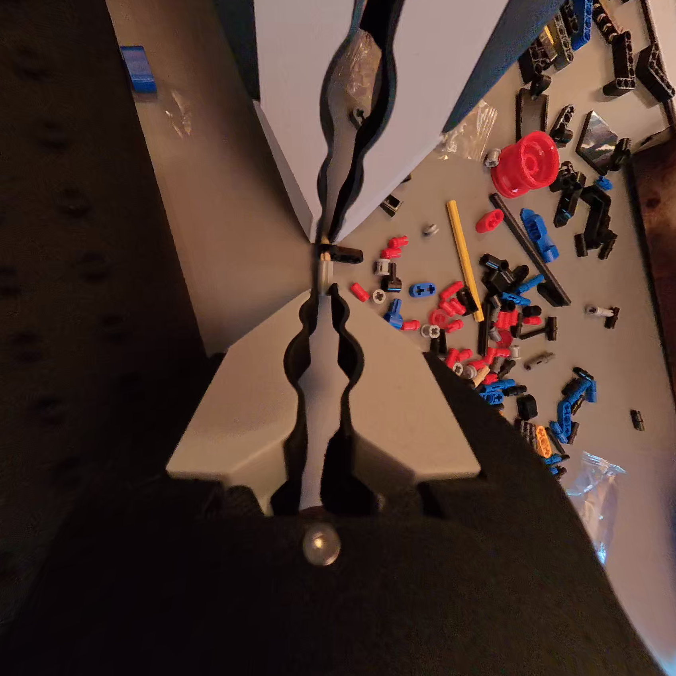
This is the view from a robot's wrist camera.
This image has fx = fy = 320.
<question>Quick one: pixel (46, 77) nearer the lens than pixel (657, 543)? Yes or no?</question>
<answer>Yes</answer>
<question>Quick one: pixel (347, 36) nearer the lens than pixel (319, 247)? Yes or no?</question>
<answer>Yes</answer>
<question>Quick one: pixel (166, 149) nearer the lens than pixel (48, 439)? Yes or no?</question>
<answer>No</answer>
<question>Now find how far pixel (46, 77) is from pixel (319, 247).</question>
<answer>10.8 cm</answer>
<question>How far away does pixel (646, 187) sit from the point where this was shot?</question>
<answer>23.4 cm</answer>
<question>Please determine how far apart pixel (657, 543) and pixel (48, 439) are.</question>
<answer>42.8 cm</answer>
